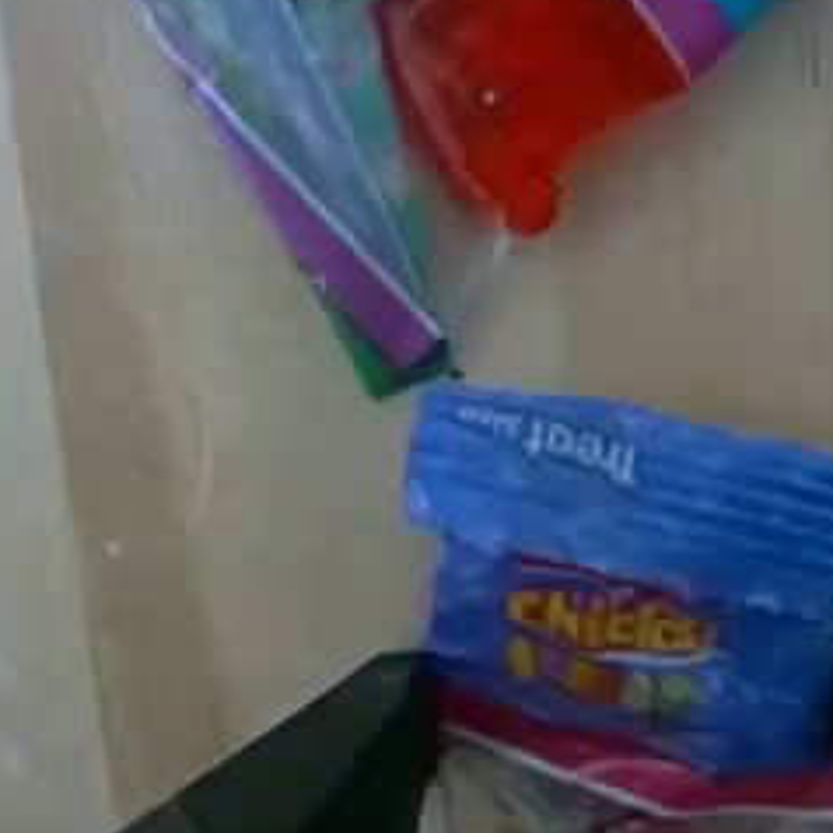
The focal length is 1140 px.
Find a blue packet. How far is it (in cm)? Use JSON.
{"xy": [680, 551], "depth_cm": 9.7}
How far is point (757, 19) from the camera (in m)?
0.10
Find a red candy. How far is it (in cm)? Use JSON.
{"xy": [526, 54], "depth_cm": 9.1}
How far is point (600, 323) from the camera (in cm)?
10.4
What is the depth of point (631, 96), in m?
0.10
